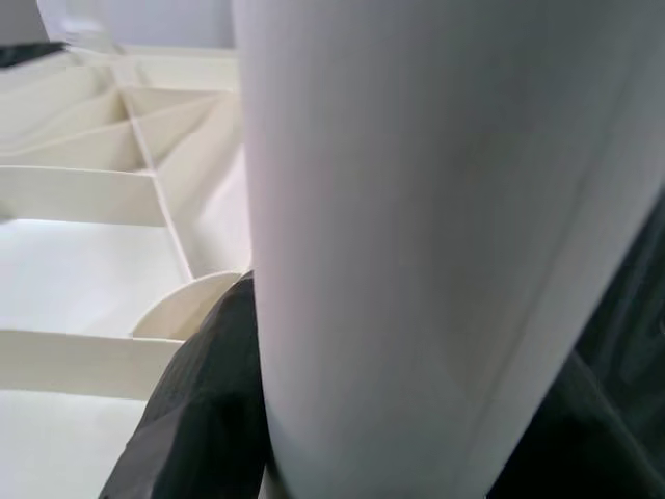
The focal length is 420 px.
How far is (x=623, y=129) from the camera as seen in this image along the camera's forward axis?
0.155ft

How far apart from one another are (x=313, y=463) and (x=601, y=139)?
0.054 m

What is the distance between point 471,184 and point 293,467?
45 mm

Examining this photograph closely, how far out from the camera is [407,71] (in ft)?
0.150

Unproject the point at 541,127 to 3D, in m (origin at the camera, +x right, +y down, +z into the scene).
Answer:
(0.023, -0.013, 0.046)

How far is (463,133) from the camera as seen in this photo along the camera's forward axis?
0.153 feet

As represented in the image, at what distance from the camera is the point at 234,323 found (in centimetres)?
6.5

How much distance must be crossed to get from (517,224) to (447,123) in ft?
0.050

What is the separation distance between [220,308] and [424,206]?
3.8 centimetres

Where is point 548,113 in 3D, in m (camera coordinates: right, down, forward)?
(0.023, -0.014, 0.045)

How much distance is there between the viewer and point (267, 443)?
6.1 centimetres

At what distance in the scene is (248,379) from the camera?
2.27 inches

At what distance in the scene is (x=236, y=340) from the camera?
2.44 inches

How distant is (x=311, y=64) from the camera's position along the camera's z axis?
5.0 cm

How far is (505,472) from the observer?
6.0 cm

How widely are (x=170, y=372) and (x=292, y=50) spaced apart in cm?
4.7

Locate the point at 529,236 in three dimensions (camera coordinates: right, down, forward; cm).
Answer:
(2.4, -0.1, 5.2)
